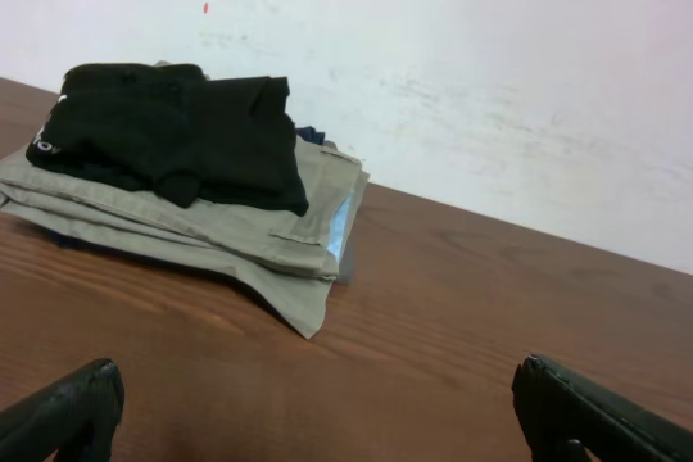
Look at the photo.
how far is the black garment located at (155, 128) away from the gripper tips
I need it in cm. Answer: The black garment located at (155, 128) sits 29.2 cm from the gripper's fingertips.
